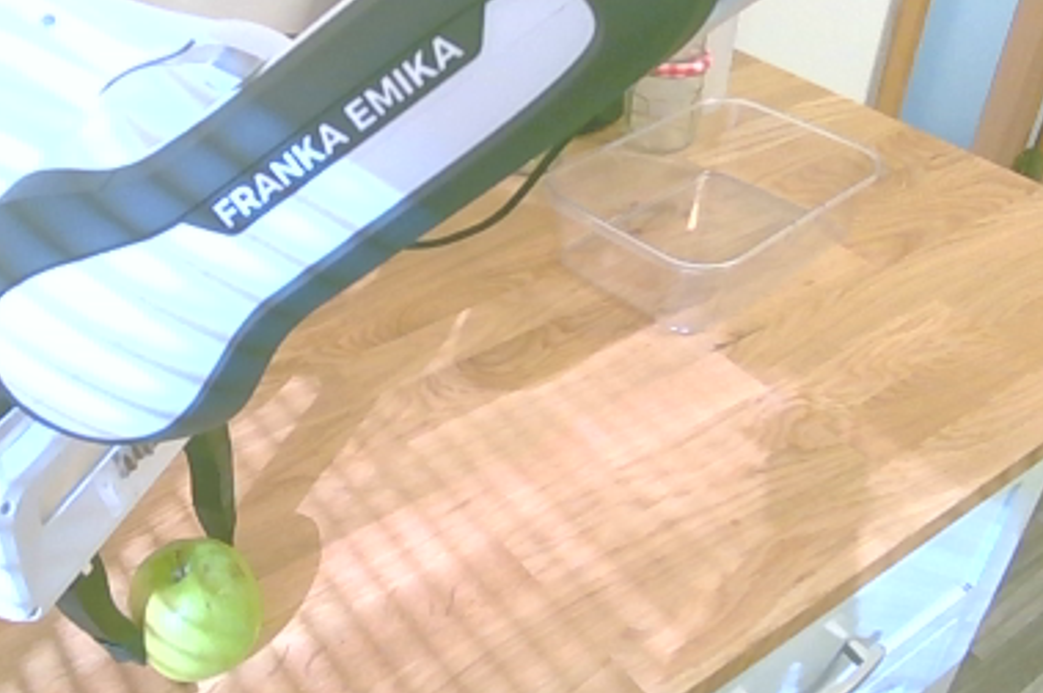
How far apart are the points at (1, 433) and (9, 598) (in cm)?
7.0
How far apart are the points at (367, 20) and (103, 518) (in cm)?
31.6
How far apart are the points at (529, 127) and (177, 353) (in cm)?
12.2
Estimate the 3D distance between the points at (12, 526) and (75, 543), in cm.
4.4
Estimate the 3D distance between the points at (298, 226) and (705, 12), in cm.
12.0
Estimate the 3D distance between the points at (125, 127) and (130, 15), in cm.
6.9
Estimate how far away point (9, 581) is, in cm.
45.4
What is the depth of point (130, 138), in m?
0.34
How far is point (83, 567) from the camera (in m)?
0.51
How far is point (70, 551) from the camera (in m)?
0.48
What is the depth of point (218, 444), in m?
0.59
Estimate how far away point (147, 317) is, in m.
0.31
